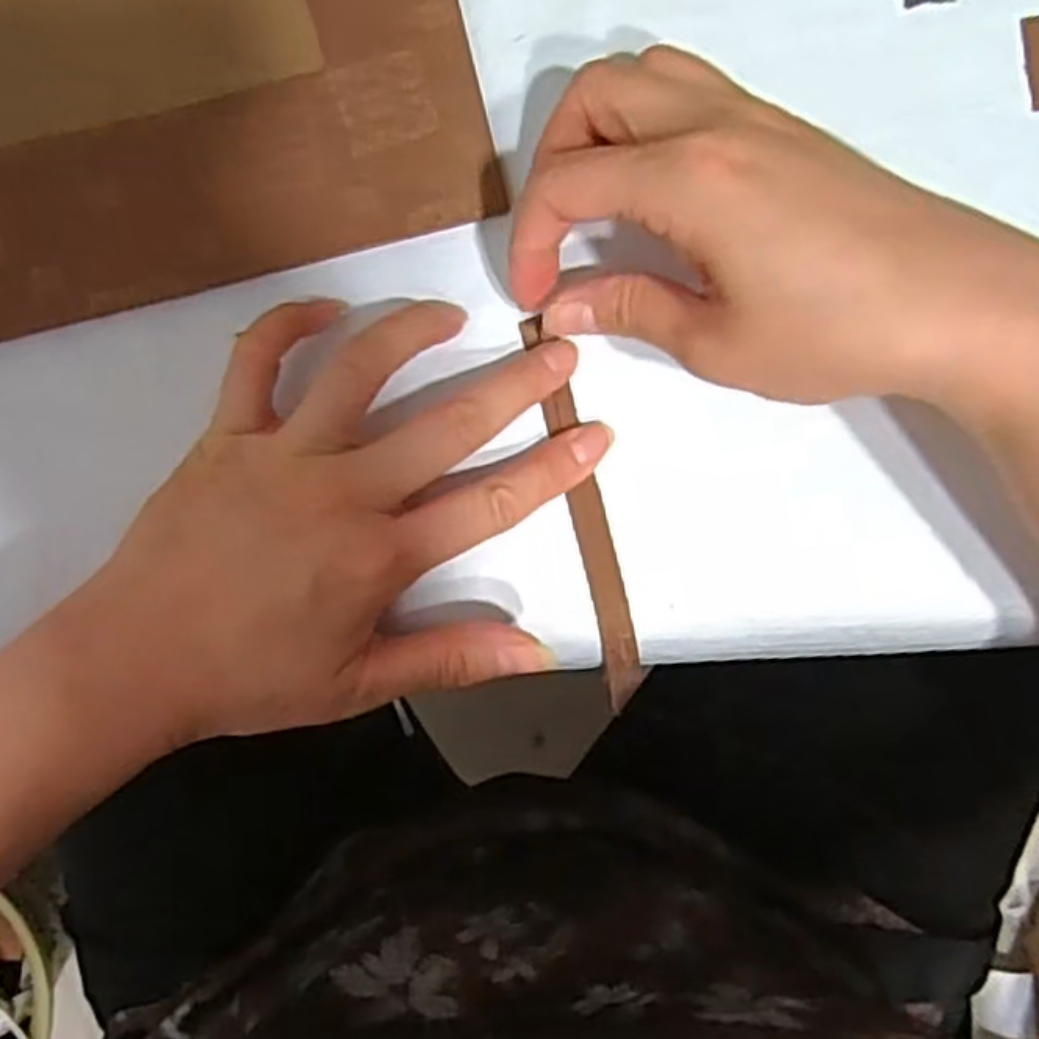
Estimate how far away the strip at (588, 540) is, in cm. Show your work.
Endpoints: (538, 319), (631, 698)
Actual size ≈ 13.2 cm
Size in the image = √((631 − 538)² + (698 − 319)²) = 390 px
Focal length ≈ 990 px
Distance = focal length × actual size / size in the image = 990 × 13.2 / 390 = 33.5 cm
